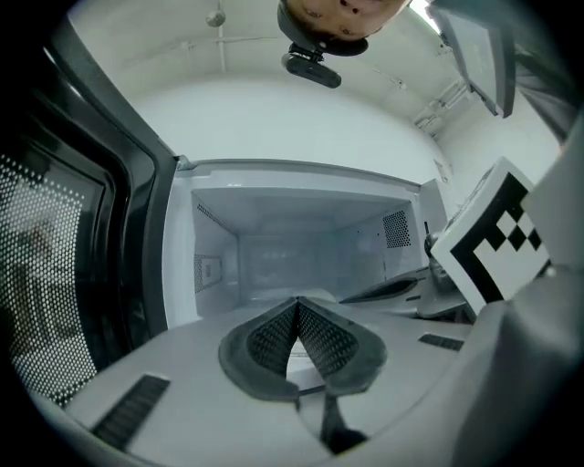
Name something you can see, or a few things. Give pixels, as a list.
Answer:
- dark door window (50,264)

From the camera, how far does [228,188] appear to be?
5.74 inches

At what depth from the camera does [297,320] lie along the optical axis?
0.329ft
